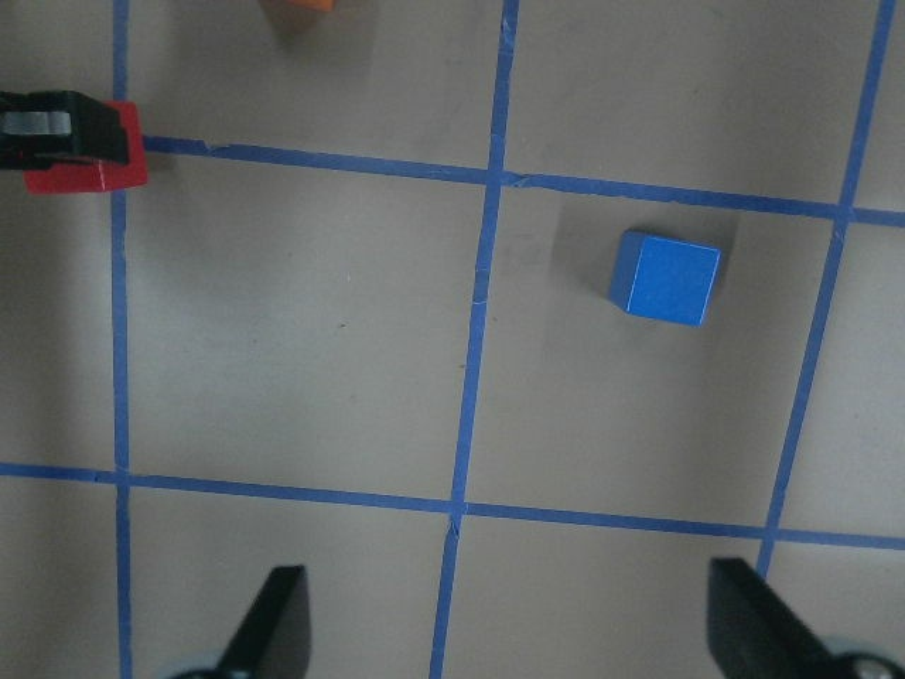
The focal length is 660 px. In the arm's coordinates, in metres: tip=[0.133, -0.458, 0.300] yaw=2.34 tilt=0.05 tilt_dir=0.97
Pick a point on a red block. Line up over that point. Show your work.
Red block: at (95, 177)
Where the gripper would land: (469, 352)
Error right in the image ≈ -0.200 m
Error up in the image ≈ 0.117 m
Image right, in the arm's axes = (cos(yaw), sin(yaw)) = (cos(2.34), sin(2.34)) = (-0.696, 0.718)
Image up, in the arm's axes = (-sin(yaw), cos(yaw)) = (-0.718, -0.696)
Move = error right × image right + error up × image up = -0.200 × (-0.696, 0.718) + 0.117 × (-0.718, -0.696) = (0.055, -0.225) m
New position = tip + move = (0.133, -0.458) + (0.055, -0.225) = (0.188, -0.683) m
Distance to move = √(0.055² + (-0.225)²) = 0.232 m
Already lined up (within 0.02 m)? 0.232 ≥ 0.02, so no
